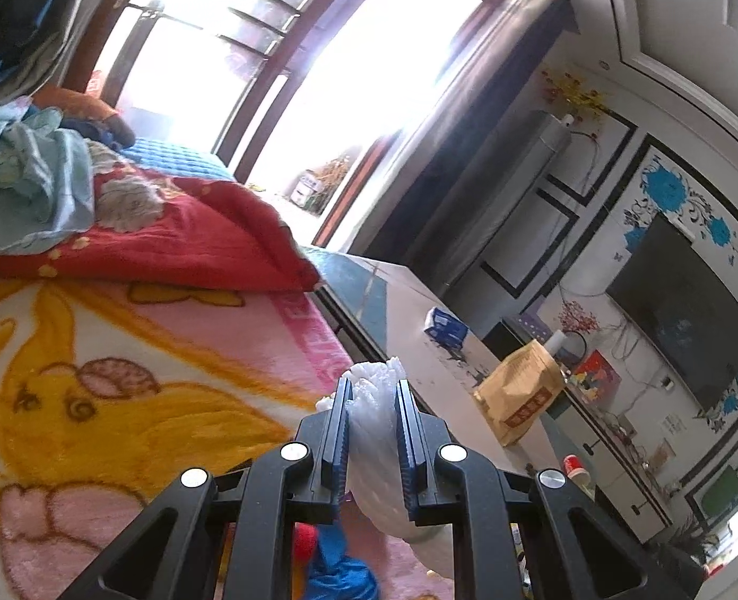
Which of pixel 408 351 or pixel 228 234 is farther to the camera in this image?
pixel 408 351

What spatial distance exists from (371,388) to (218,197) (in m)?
0.50

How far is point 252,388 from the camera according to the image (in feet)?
1.05

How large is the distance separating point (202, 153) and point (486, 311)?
2.19 meters

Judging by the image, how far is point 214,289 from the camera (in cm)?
40.8

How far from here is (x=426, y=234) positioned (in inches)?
88.24

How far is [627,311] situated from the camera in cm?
169.6

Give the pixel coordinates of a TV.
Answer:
(688,322)

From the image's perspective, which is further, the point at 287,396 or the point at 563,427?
the point at 563,427

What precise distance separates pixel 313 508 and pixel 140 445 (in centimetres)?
22.1

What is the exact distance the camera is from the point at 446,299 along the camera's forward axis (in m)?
2.46

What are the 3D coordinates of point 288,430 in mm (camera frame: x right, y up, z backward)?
(-81, -131, -304)

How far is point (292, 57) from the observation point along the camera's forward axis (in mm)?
1159

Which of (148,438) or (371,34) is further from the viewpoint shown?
(371,34)

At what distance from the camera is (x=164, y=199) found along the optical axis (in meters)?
0.39

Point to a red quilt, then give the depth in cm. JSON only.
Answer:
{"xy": [164, 237], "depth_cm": 34.8}

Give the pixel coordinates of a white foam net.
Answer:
(376,439)

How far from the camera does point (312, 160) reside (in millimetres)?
2676

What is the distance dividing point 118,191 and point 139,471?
364 millimetres

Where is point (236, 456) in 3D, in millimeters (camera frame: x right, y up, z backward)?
(-116, -136, -245)
